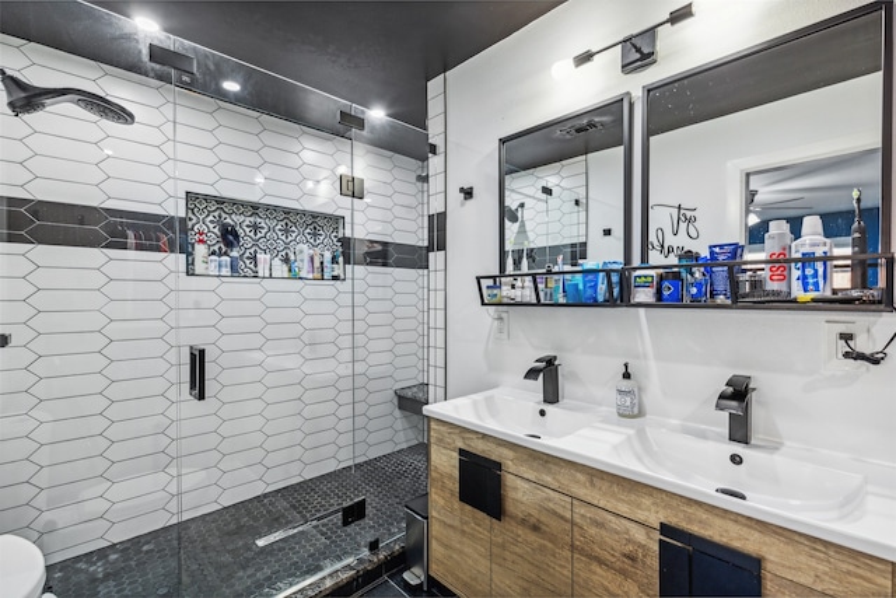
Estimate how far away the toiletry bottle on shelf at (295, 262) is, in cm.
266.8
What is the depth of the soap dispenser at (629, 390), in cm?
145.7
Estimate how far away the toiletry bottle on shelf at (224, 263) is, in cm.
238.9
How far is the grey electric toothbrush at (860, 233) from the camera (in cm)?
104.9
